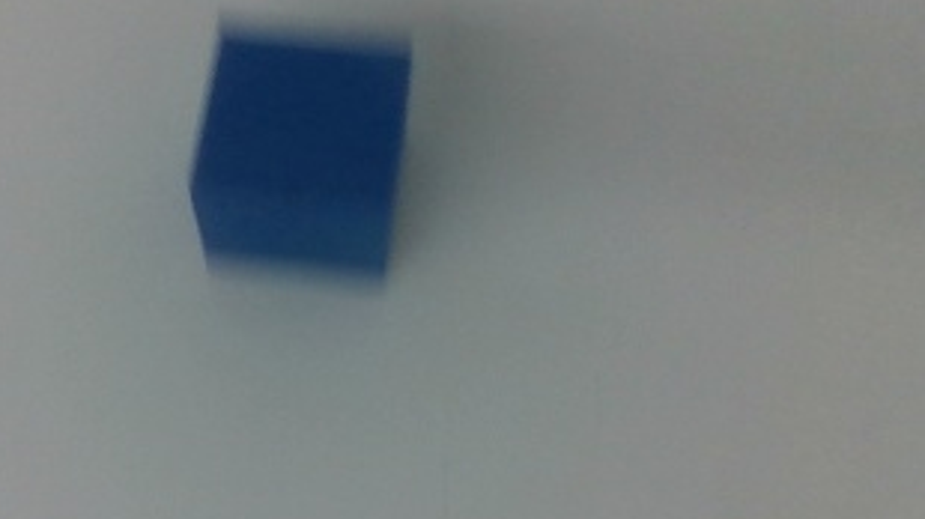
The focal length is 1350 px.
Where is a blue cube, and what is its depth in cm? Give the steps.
Location: (299, 147)
Opposite edges: (287, 262), (309, 39)
Size in pixels = √((309 - 287)² + (262 - 39)²) = 224 px
True size ≈ 5.8 cm
Depth = focal length · true size / size in pixels = 1350 · 5.8 / 224 = 35.0 cm
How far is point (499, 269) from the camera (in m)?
0.367
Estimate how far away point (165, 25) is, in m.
0.399
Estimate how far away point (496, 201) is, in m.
0.375
